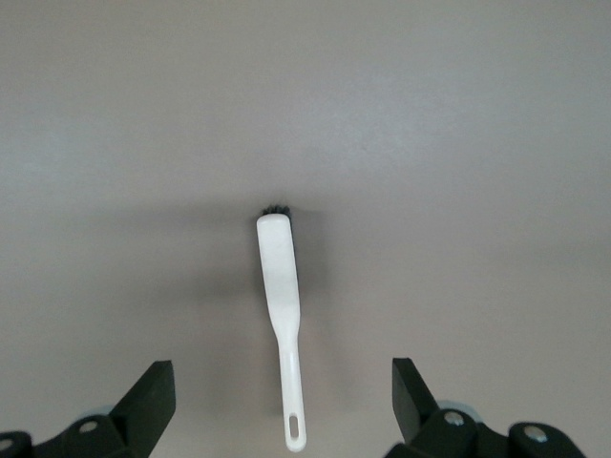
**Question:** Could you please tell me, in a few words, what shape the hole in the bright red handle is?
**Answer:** The handle is white; its hole is elongated.

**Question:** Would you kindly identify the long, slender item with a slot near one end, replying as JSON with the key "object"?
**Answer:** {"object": "brush"}

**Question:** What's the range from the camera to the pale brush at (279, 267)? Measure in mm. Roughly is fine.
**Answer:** 444 mm

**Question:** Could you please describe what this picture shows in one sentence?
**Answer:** A white-handled brush with dark bristles lies on a plain grey surface, with the two black fingers of a gripper visible at the bottom of the view.

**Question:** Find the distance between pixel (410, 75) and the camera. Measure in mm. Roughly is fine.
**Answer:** 433 mm

